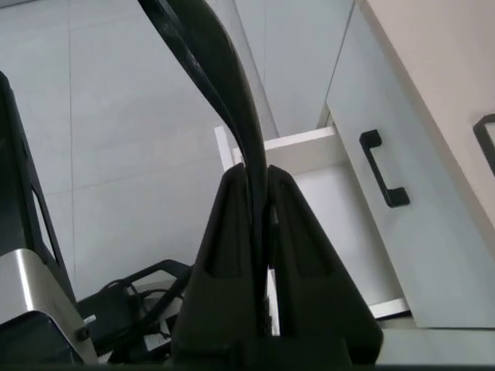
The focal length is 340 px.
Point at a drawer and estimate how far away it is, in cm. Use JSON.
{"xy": [458, 297], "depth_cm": 31.5}
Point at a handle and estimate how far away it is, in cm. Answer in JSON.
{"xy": [396, 197], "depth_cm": 37.2}
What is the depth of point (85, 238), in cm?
111.4
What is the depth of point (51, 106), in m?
1.33
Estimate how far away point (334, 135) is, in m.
0.57
